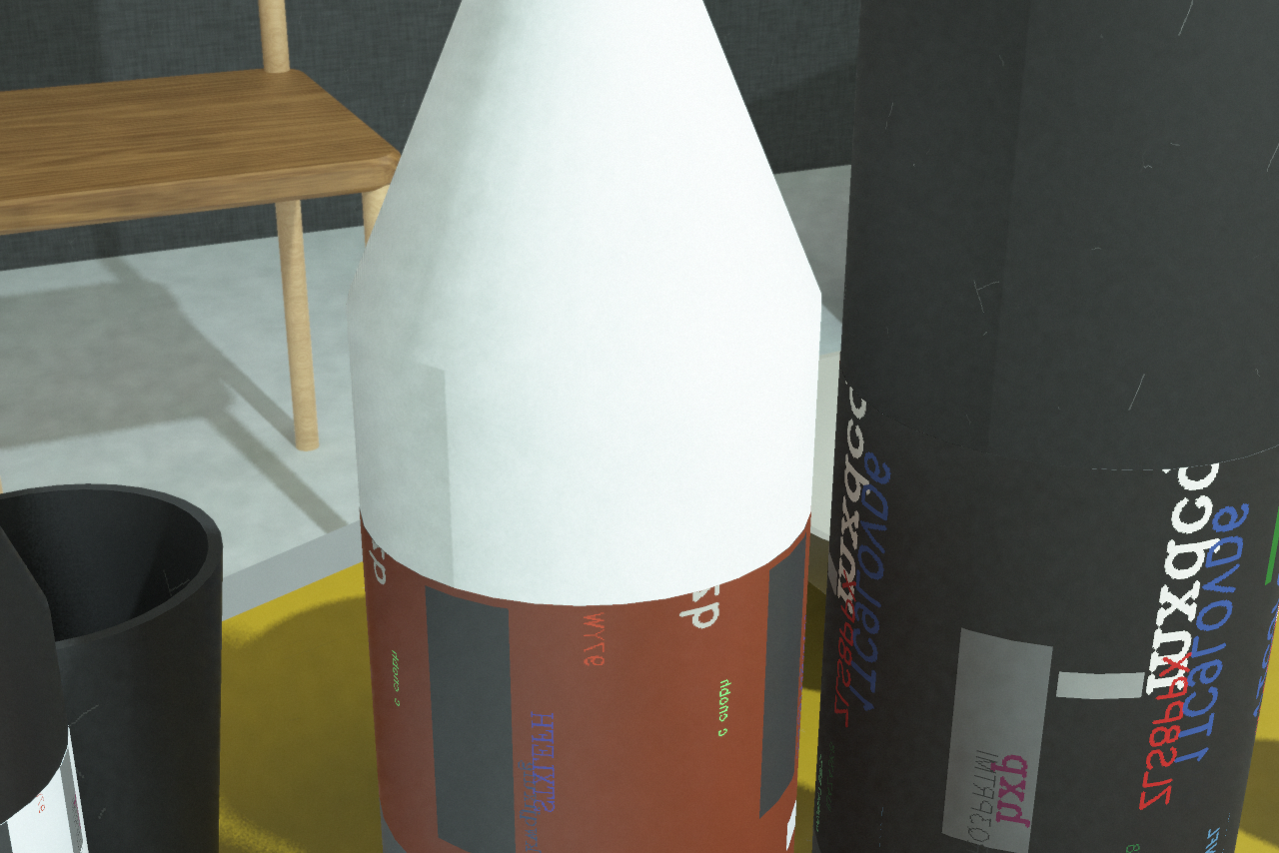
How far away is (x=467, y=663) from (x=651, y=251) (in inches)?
2.82

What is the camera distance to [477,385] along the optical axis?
0.247 metres

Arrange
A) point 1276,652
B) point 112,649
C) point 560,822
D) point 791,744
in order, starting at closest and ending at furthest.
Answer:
point 560,822 < point 791,744 < point 112,649 < point 1276,652

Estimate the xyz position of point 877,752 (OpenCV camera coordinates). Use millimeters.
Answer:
(46, 63, 336)

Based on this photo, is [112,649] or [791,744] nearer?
[791,744]

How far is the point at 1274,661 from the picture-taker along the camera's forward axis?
0.526m

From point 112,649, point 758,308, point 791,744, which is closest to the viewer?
point 758,308

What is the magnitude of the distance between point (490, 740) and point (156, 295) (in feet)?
7.988

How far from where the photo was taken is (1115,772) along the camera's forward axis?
316 millimetres

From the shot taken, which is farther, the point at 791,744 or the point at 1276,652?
the point at 1276,652

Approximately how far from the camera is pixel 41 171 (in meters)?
1.547

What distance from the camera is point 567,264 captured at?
9.59 inches

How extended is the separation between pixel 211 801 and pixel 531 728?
143 mm

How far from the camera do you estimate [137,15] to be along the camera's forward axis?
8.615 ft

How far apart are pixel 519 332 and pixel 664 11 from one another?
5.1 centimetres

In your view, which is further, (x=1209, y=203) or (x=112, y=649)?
(x=112, y=649)

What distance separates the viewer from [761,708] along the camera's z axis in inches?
11.10

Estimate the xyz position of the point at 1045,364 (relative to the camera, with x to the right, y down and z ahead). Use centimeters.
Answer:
(6.7, -1.0, 28.6)

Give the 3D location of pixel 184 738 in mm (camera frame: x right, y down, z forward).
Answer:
(-95, 65, 363)

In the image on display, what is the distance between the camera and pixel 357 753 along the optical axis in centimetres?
48.0

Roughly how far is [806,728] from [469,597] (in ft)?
0.816

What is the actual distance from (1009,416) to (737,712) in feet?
0.224

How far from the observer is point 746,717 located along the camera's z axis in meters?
0.280
